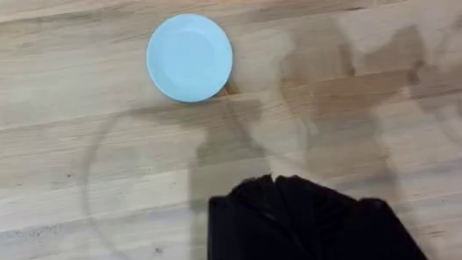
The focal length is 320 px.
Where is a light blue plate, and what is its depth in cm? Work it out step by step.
Location: (189, 57)
Edge pixels: (146, 58), (232, 58)
Span in the image = 232 - 146 = 86 px
Real span ≈ 11.4 cm
Depth = focal length · real span / span in the image = 320 · 11.4 / 86 = 42.4 cm
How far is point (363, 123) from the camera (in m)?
0.451
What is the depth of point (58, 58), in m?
0.423
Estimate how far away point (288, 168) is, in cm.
45.1
